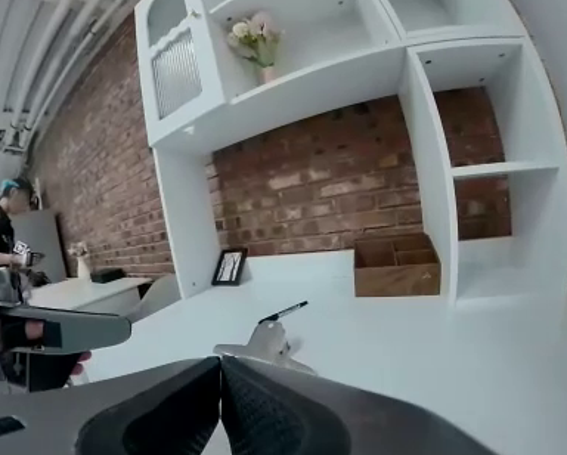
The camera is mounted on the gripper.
How much more distant than the surface at column 229, row 373 is the surface at column 205, row 132? Roughly is fine.
544 mm
How much more distant than the surface at column 281, row 442 is the surface at column 71, row 288? Roughly is fine.
920 mm
How much more distant than the surface at column 234, row 117 is the surface at column 67, row 282? Roughly is fine.
560 mm
Let me know whether the surface at column 146, row 248 is farther from the camera than 2000 mm.
no
